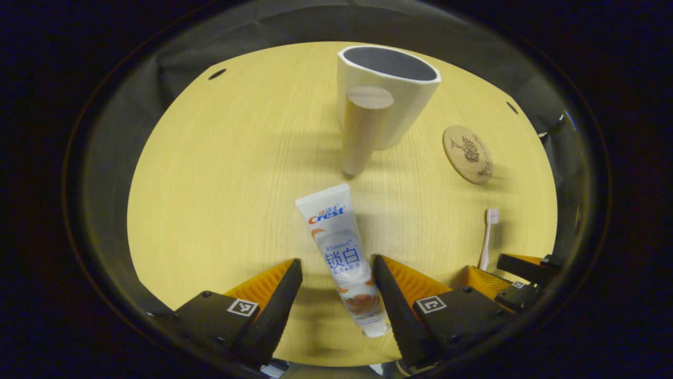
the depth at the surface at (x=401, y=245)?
~5.5 in
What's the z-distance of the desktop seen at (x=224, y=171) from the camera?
~6.0 in
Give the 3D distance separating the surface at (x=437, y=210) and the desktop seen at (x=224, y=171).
~9.0 in
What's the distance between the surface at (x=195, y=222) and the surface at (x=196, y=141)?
~5.0 in
